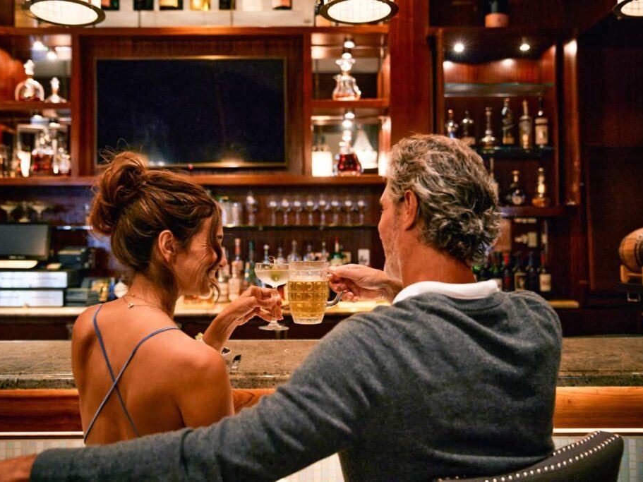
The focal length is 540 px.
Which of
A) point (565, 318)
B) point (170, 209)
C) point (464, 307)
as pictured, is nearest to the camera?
point (464, 307)

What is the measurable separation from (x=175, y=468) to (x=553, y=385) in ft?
2.05

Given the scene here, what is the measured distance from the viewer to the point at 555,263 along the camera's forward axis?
4541mm

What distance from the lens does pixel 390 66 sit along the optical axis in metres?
4.35

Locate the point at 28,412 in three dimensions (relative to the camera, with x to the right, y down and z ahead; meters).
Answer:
(-0.85, 0.50, 1.54)

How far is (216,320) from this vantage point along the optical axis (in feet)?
4.51

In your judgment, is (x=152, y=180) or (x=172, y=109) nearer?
(x=152, y=180)

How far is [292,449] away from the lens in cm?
74

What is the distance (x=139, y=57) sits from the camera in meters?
4.51

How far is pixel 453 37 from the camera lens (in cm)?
413

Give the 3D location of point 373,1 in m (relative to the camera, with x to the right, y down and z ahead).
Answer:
(0.26, -1.17, 2.65)

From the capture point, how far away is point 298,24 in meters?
4.63

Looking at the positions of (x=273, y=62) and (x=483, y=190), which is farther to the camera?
(x=273, y=62)

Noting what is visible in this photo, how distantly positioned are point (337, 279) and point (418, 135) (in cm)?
72

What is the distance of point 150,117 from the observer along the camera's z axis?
4463 millimetres

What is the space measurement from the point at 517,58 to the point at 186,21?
2796mm

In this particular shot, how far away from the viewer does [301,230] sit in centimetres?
458

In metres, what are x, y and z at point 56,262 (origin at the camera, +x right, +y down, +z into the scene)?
(-2.12, 0.17, 4.26)

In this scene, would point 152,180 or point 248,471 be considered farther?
point 152,180

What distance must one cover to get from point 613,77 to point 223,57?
10.6 ft

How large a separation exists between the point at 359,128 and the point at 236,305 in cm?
357

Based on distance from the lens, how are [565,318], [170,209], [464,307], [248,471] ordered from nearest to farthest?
[248,471]
[464,307]
[170,209]
[565,318]

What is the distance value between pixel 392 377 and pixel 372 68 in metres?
4.34
